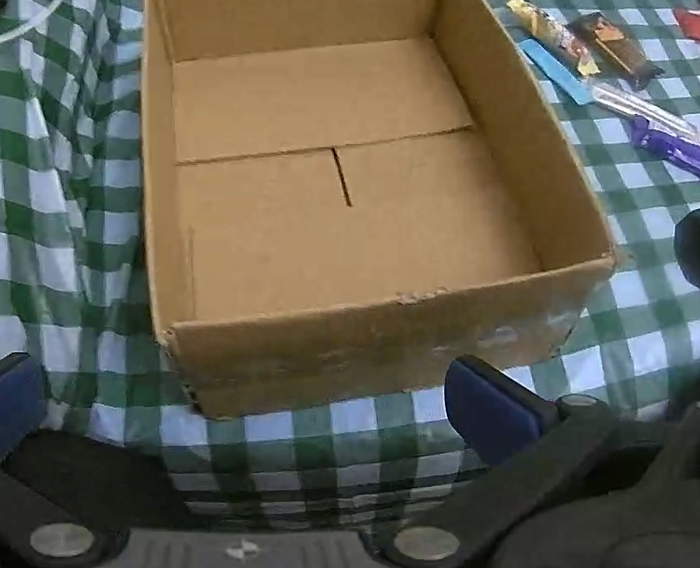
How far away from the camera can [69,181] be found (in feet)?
1.498

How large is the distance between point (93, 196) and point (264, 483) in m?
0.278

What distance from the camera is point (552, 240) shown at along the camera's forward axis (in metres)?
0.441

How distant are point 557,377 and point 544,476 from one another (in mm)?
403

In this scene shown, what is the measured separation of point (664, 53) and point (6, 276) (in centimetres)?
72.0

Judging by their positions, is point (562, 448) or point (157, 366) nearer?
point (562, 448)

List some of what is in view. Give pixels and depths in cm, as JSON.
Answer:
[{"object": "empty cardboard box", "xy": [348, 170], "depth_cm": 50.5}]

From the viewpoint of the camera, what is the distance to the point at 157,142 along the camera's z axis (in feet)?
1.372

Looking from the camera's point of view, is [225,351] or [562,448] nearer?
[562,448]

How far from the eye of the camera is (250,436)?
43.0cm

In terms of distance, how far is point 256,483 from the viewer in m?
0.445

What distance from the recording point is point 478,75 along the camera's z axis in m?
0.514

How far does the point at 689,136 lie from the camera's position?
0.574m

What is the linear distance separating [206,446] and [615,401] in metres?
0.310

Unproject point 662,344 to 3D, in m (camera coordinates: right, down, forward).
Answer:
(0.259, 0.055, 0.466)

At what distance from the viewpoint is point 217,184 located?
49.1cm

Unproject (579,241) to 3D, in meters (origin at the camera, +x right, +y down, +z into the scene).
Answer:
(0.157, -0.025, 0.403)

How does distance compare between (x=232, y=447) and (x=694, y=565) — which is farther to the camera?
(x=232, y=447)
